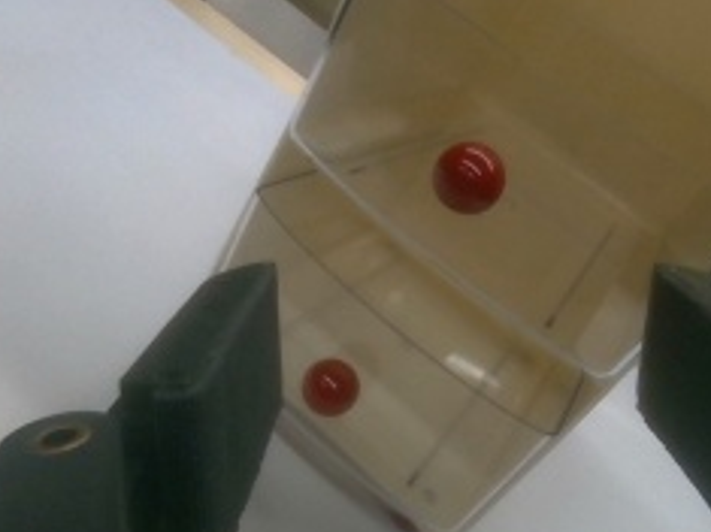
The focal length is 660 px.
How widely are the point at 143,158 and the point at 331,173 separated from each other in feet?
0.62

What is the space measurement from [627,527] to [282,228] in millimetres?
221

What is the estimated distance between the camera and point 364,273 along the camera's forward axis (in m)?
0.20

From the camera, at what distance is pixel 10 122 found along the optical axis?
320mm

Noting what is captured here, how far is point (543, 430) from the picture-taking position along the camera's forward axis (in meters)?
0.19

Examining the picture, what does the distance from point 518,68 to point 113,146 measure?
206mm

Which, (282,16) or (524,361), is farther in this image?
(282,16)

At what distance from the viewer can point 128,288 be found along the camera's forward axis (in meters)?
0.27

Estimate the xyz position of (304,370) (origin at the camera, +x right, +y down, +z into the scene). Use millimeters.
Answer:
(-17, 35, 224)

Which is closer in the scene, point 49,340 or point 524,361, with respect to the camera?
point 524,361

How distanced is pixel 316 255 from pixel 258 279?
115 mm

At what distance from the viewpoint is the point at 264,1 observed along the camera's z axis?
2.11 metres

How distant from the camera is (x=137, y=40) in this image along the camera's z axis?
17.66 inches

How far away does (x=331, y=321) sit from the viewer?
0.692ft

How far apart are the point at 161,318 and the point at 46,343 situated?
0.148 ft

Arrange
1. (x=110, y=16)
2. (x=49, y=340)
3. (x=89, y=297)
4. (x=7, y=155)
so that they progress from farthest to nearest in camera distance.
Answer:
(x=110, y=16)
(x=7, y=155)
(x=89, y=297)
(x=49, y=340)

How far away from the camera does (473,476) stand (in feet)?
0.66

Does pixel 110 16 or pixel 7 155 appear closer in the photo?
pixel 7 155

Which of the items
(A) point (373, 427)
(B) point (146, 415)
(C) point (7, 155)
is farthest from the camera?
(C) point (7, 155)

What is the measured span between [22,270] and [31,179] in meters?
0.06

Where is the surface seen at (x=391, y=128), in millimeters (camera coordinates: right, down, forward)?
(15, -54, 258)

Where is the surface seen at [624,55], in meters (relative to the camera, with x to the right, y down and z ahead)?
(0.115, -0.090, 0.273)

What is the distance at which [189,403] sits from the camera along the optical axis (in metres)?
0.07
